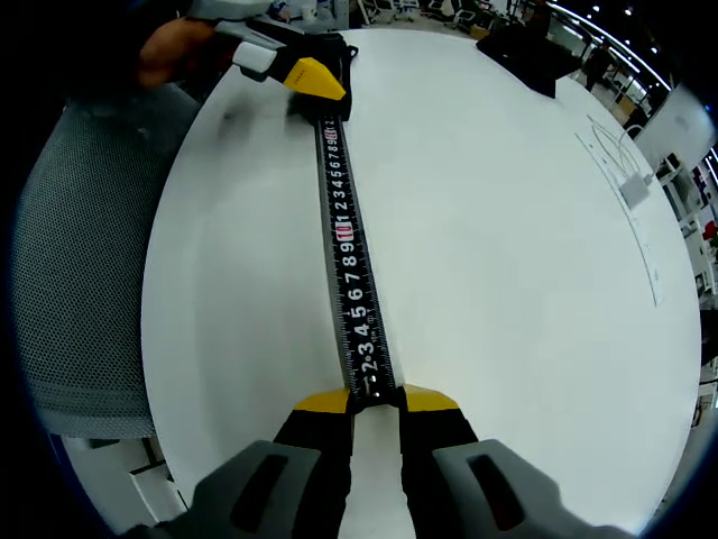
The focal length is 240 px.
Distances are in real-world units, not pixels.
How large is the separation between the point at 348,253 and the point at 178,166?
0.23 metres

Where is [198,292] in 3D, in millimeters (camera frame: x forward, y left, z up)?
(139, 123, -12)

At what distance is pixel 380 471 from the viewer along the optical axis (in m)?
0.11

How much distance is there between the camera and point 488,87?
0.24 meters

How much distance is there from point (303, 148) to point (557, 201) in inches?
9.52

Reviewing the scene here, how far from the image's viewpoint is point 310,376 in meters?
0.12

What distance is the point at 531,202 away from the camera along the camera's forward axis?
0.548 ft

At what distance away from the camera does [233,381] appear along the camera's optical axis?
0.12 metres

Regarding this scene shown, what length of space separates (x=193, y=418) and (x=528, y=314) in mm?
247

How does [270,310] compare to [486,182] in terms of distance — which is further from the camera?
[486,182]

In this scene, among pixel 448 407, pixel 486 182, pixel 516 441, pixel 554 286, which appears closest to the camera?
pixel 448 407

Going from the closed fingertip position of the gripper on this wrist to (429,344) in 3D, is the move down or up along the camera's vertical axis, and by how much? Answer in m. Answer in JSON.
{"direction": "up", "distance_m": 0.022}

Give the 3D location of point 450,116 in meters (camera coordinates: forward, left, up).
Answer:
(0.199, -0.086, 0.168)

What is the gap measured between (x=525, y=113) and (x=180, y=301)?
1.453 ft

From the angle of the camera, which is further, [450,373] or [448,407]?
[450,373]

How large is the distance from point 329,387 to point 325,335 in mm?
31

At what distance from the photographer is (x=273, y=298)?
139 mm

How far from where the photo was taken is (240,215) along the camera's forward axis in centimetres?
15.8

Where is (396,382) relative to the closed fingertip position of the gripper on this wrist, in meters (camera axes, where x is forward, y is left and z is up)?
(0.000, -0.012, 0.001)

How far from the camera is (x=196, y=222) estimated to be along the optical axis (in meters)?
0.16

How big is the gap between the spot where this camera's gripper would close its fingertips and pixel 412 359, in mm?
25

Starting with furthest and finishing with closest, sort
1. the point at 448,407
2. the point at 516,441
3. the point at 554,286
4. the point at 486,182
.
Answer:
the point at 486,182 > the point at 554,286 > the point at 516,441 > the point at 448,407

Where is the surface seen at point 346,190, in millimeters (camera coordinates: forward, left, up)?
(149, 15, 56)

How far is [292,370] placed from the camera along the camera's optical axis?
127 millimetres

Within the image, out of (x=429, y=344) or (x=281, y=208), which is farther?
(x=281, y=208)

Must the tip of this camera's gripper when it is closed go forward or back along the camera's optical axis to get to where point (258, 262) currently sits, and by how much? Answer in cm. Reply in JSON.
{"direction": "forward", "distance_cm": 2.1}

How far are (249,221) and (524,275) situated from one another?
0.669 ft
